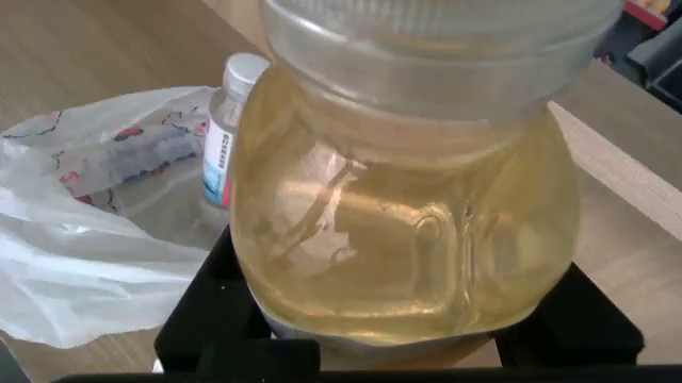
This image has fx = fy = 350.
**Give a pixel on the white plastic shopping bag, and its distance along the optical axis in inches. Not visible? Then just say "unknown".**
(75, 277), 10.1 inches

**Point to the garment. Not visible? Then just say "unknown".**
unknown

